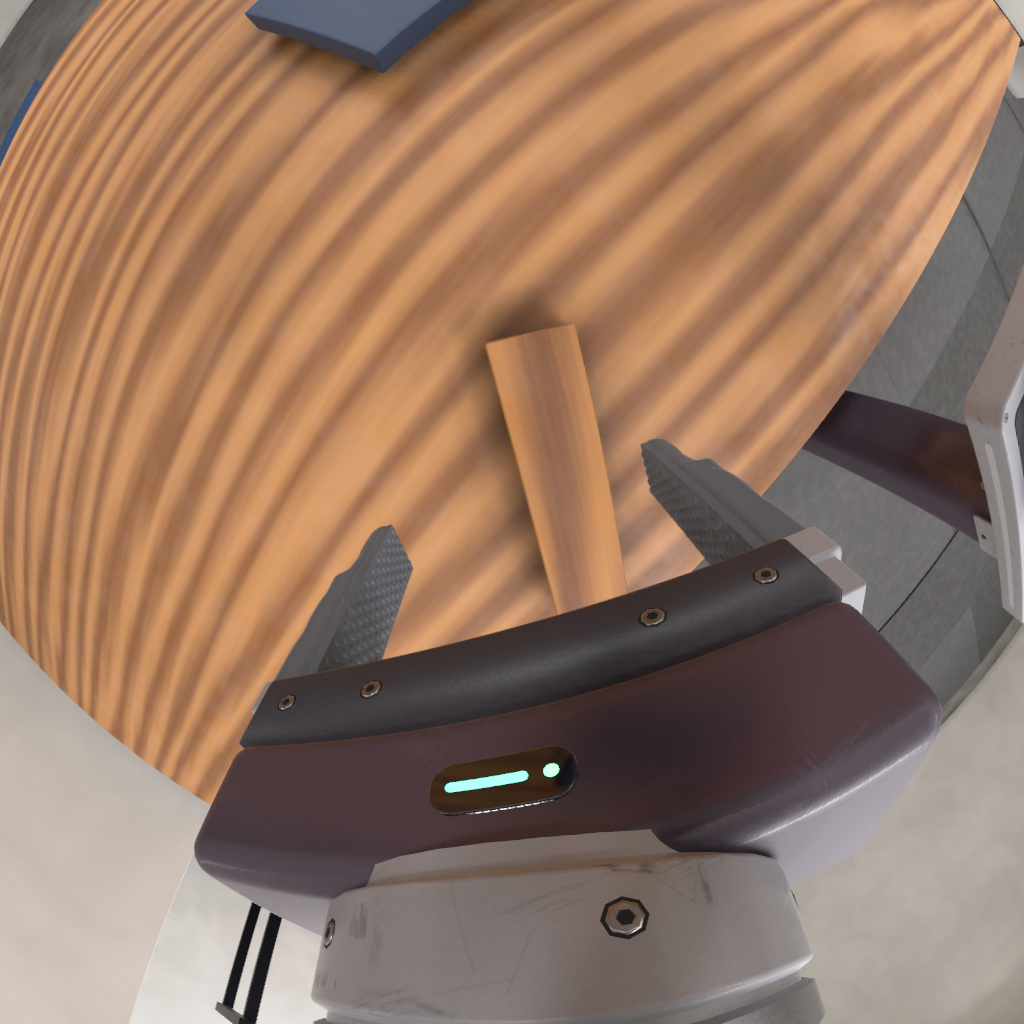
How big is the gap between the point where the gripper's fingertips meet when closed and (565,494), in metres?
0.126

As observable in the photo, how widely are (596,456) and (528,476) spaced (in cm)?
4.9

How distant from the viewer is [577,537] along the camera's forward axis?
319mm

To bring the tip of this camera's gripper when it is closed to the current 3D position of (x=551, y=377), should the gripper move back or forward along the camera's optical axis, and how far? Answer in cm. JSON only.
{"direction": "forward", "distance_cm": 9.1}

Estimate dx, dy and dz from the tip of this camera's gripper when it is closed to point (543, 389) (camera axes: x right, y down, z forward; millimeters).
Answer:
(17, -79, 93)

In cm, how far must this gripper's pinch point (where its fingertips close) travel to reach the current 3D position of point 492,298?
18.3

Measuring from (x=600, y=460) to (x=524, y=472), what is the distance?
0.053 meters

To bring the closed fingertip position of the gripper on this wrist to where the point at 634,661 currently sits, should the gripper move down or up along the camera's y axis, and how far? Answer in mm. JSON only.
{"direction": "down", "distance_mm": 23}

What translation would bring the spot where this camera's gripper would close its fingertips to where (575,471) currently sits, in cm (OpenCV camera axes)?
(4.0, -2.7, 11.5)

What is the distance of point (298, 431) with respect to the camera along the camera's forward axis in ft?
1.046

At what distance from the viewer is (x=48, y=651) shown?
0.429 meters

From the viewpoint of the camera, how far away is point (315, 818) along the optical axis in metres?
0.046

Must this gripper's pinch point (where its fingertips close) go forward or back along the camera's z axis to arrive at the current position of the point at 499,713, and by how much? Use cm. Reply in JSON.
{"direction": "back", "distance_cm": 12.6}

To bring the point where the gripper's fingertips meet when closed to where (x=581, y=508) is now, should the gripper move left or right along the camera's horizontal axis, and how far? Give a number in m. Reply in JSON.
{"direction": "right", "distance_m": 0.046}

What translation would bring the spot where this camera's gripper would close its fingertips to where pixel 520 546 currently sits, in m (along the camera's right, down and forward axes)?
(0.003, 0.030, 0.174)

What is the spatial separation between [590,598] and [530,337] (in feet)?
0.661

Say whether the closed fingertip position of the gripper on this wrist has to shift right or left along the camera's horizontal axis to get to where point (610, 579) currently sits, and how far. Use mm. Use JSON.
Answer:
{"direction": "right", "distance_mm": 73}

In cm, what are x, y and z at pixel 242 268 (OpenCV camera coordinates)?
(-21.5, -19.4, 26.6)

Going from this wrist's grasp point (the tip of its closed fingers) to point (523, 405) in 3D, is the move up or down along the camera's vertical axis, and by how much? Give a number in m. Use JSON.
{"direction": "up", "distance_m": 0.069}

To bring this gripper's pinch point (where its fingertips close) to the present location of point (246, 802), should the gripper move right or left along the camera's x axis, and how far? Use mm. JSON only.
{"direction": "left", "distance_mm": 47}
